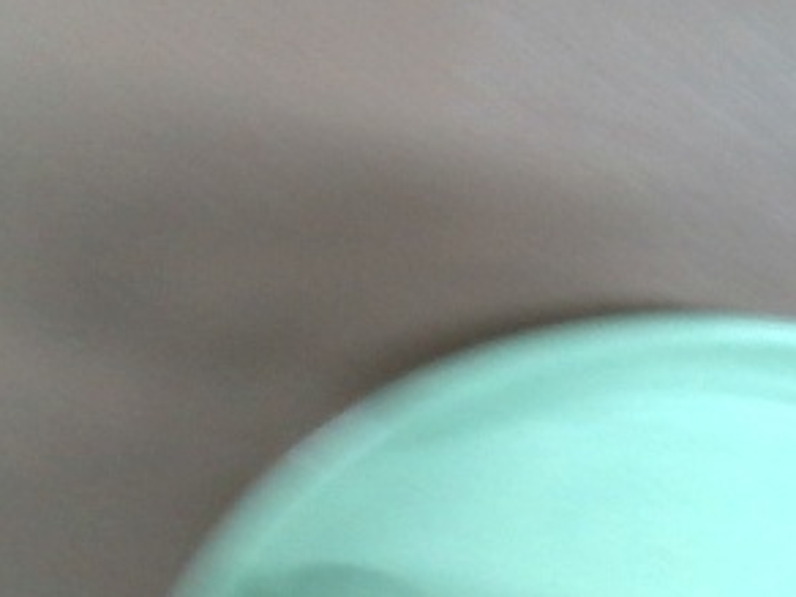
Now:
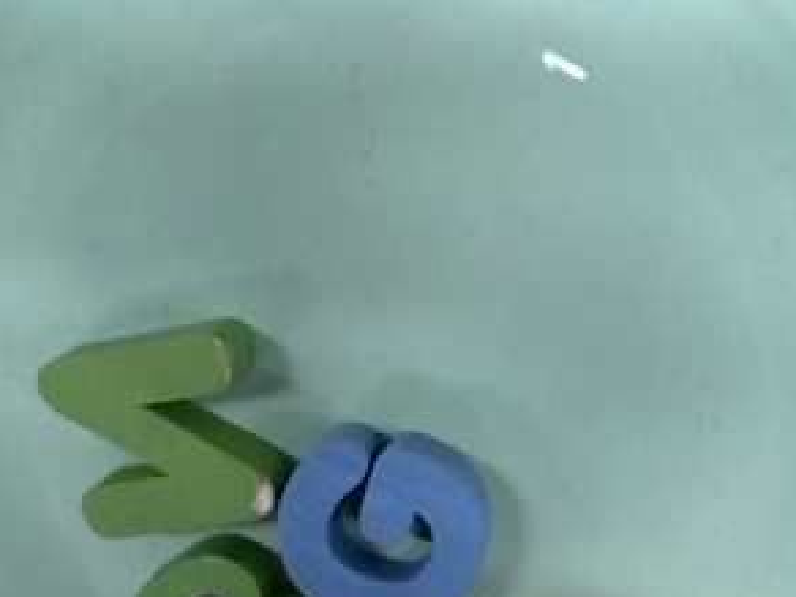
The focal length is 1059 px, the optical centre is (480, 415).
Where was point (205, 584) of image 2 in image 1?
out of view
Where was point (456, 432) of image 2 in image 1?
out of view
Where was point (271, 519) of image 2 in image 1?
out of view
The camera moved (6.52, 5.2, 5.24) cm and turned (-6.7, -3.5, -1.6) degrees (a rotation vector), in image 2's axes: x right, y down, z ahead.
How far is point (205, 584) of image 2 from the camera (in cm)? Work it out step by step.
In image 1: out of view, so can't triangulate
Depth ≈ 16.5 cm
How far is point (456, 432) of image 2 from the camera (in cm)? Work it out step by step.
In image 1: out of view, so can't triangulate
Depth ≈ 15.7 cm
